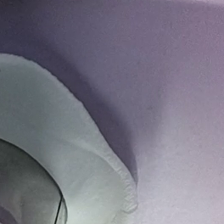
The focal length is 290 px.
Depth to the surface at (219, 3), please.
about 7.4 cm
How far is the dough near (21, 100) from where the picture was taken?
about 8.8 cm
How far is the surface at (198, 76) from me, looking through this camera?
about 8.5 cm
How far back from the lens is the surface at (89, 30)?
about 8.0 cm
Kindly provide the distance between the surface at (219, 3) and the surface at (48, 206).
about 8.2 cm
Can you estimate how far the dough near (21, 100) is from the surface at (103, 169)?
about 3.6 cm
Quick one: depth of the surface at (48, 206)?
about 9.3 cm
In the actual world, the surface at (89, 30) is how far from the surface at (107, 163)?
about 4.4 cm
